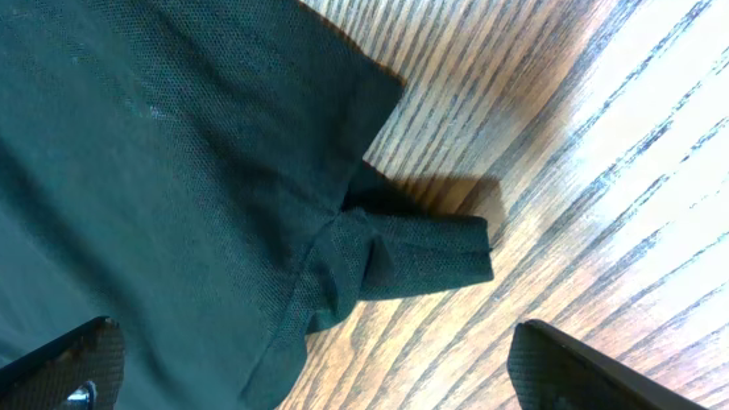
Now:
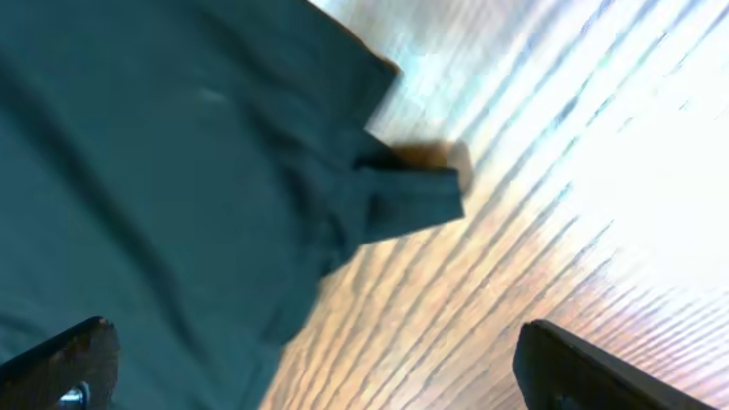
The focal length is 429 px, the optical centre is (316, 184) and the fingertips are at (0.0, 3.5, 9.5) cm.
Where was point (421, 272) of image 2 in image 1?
[436, 333]
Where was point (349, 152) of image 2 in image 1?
[337, 187]
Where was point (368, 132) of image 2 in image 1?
[363, 161]
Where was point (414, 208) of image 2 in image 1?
[425, 263]
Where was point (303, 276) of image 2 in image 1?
[285, 335]
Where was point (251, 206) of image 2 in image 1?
[218, 246]
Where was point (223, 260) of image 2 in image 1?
[194, 306]
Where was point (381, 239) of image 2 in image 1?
[382, 298]
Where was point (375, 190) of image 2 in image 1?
[372, 236]
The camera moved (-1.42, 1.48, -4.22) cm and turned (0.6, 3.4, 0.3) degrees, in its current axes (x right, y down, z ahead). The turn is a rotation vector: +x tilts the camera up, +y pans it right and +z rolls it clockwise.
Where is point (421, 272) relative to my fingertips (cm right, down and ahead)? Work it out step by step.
Same point in image 1: (436, 333)
Lens distortion: small
Without the rotation = (436, 333) rotated by (-0.6, -3.4, -0.3) degrees = (410, 335)
Disparity in y = 335 - 272 = 63 px
Pixels from centre = 335 - 184 = 151 px
Depth = (focal length * move down - pixels from centre * move ahead) / disparity = (429 * 1.48 - 151 * (-4.22)) / 63 = (634.92 - (-637.22)) / 63 = 1272.14 / 63 = 20.2 cm
Right of the camera = (x - centre x) * depth / focal length = (421 - 316) * 20.2 / 429 = 4.9 cm
Down from the camera = (y - centre y) * depth / focal length = (272 - 184) * 20.2 / 429 = 4.1 cm
From the fingertips = (right, down, depth) - fingertips = (4.9, 4.1, 20.2) - (0.0, 3.5, 9.5) = (4.9, 0.6, 10.7) cm
Between the fingers? no
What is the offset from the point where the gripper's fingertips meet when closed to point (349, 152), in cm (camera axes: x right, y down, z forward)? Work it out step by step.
Same point in image 1: (337, 187)
Lens distortion: small
Without the rotation = (337, 187) rotated by (-0.6, -3.4, -0.3) degrees = (312, 191)
Disparity in y = 191 - 152 = 39 px
Pixels from centre = 191 - 184 = 7 px
Depth = (focal length * move down - pixels from centre * move ahead) / disparity = (429 * 1.48 - 7 * (-4.22)) / 39 = (634.92 - (-29.54)) / 39 = 664.46 / 39 = 17.0 cm
Right of the camera = (x - centre x) * depth / focal length = (349 - 316) * 17.0 / 429 = 1.3 cm
Down from the camera = (y - centre y) * depth / focal length = (152 - 184) * 17.0 / 429 = -1.3 cm
From the fingertips = (right, down, depth) - fingertips = (1.3, -1.3, 17.0) - (0.0, 3.5, 9.5) = (1.3, -4.8, 7.5) cm
Between the fingers? no
